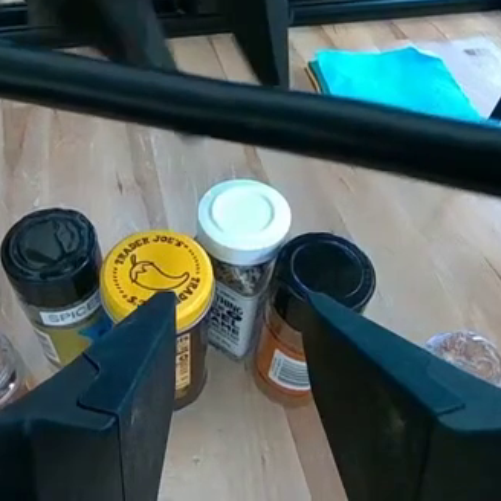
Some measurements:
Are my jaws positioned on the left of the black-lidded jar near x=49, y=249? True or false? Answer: False
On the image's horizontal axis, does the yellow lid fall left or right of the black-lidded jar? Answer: Right
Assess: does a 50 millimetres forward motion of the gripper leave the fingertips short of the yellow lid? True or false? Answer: True
